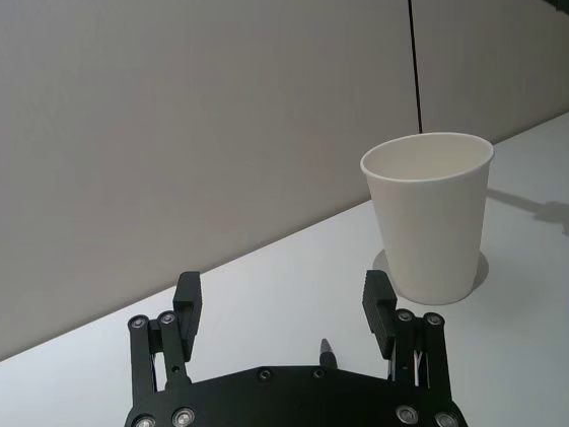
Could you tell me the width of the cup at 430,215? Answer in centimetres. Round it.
About 8 centimetres.

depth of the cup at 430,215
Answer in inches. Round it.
Somewhere near 10 inches.

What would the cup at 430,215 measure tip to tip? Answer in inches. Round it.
5 inches.

